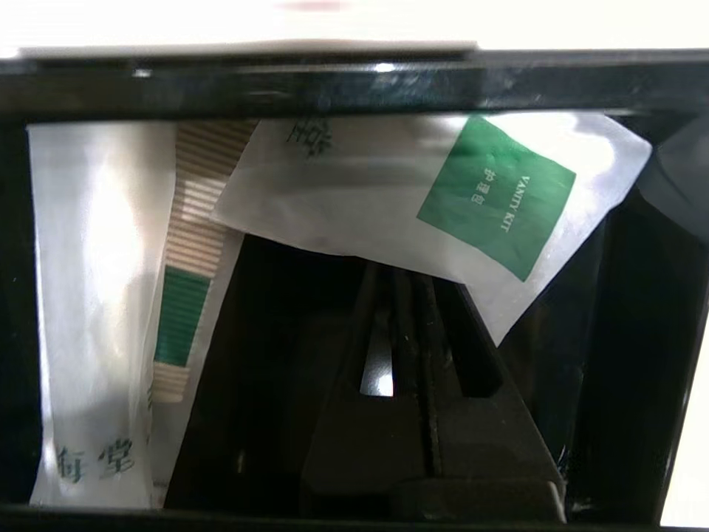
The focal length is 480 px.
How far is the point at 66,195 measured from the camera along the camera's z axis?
0.109 m

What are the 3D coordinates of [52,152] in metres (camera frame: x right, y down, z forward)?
(-0.066, -0.025, 0.107)

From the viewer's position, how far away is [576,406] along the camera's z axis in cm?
15.4

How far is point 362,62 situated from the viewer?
0.075 m

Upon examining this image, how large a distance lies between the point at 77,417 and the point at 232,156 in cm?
7.4

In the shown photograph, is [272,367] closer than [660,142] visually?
No

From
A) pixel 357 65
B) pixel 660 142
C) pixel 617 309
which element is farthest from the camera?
pixel 617 309

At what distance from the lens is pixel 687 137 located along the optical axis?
0.104 m

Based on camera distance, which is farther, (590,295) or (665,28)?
(590,295)

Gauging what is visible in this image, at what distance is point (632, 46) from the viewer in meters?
0.076

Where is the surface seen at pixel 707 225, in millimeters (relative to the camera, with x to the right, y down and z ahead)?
(75, -9, 100)

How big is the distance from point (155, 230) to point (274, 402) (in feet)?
0.210

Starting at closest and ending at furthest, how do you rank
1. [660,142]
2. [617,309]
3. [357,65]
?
[357,65]
[660,142]
[617,309]

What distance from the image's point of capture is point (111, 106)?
0.074 meters

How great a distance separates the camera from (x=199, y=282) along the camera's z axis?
129mm

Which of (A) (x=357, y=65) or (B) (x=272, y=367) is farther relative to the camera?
(B) (x=272, y=367)

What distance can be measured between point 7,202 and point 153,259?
0.046 m

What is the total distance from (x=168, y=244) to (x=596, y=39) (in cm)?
10.2

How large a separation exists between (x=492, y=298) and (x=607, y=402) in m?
0.057

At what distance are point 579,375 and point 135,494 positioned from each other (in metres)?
0.133

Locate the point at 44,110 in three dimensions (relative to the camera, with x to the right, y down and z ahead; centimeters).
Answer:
(-4.7, -2.4, 7.4)

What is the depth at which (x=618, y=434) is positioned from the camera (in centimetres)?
13.4

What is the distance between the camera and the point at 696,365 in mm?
107
